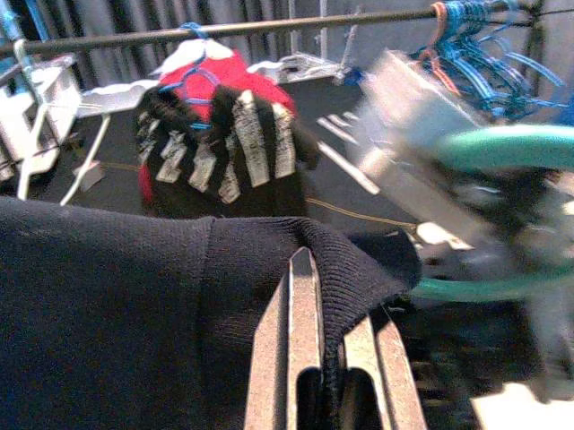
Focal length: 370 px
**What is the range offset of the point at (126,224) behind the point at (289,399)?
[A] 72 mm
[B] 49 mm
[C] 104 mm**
B

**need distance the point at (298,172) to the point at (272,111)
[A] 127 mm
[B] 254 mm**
A

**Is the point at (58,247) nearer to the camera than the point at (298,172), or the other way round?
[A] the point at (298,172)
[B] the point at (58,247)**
B

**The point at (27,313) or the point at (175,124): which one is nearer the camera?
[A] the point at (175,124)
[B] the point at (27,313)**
B

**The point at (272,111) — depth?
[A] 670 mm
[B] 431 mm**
A

